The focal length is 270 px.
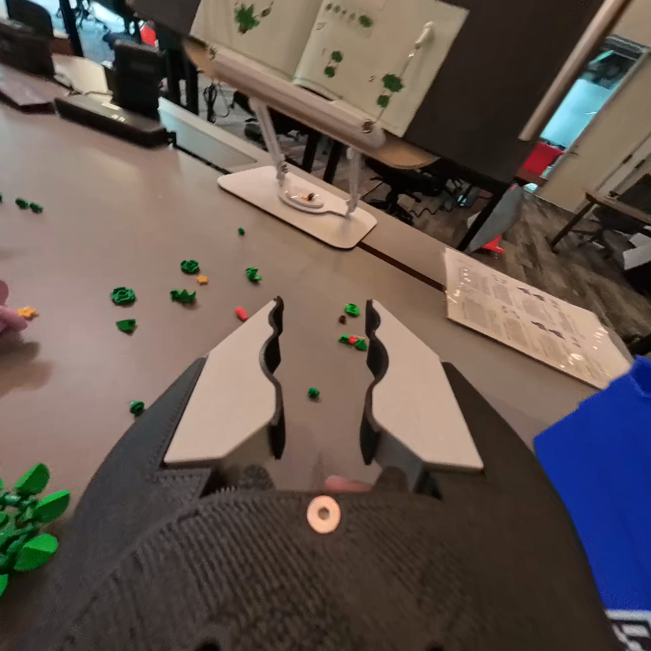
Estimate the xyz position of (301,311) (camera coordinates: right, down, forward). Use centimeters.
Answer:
(-2.4, -1.3, 26.5)

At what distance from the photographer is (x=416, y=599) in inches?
1.60

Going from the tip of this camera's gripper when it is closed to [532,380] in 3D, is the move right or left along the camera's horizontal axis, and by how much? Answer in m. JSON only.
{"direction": "right", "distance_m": 0.226}

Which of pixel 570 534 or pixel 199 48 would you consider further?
pixel 199 48

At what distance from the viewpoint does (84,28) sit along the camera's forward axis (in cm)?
329.6

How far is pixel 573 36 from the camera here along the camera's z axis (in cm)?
21.6

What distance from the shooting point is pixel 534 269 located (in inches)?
106.85

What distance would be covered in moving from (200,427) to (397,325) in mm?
78

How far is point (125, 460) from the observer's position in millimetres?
62

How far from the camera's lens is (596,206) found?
381.9 centimetres

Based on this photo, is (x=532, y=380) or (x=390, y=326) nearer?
(x=390, y=326)

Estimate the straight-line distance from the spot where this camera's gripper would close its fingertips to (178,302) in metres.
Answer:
0.144

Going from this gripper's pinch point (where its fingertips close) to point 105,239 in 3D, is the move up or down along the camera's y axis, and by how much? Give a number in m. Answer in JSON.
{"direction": "up", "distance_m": 0.065}

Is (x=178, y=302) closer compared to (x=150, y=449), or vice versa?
(x=150, y=449)

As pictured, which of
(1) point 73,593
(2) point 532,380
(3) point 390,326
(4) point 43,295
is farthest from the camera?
(2) point 532,380

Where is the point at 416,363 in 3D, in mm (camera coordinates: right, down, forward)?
(30, 13, 91)

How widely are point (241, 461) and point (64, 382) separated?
166 millimetres

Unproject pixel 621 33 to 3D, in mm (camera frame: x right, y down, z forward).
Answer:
(4415, -4354, 4072)

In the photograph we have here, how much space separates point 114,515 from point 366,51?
0.366m

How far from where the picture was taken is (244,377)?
84 mm

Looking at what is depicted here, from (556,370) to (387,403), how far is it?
36.2cm

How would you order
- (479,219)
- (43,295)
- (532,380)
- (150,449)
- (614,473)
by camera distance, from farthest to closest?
(479,219), (532,380), (43,295), (614,473), (150,449)

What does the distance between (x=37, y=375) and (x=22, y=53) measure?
2.100 feet

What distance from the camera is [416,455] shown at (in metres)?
0.064

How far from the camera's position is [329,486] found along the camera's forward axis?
16.6 cm

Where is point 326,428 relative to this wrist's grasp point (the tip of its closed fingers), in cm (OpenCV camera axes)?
(0.1, 8.6, 3.9)

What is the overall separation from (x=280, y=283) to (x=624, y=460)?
0.284m
